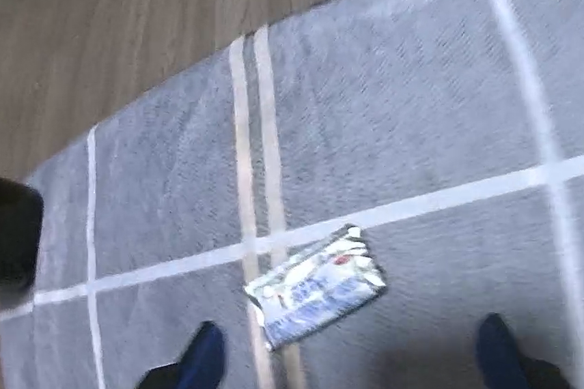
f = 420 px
The distance from the camera to the wrapper comes out to 16.2 cm.
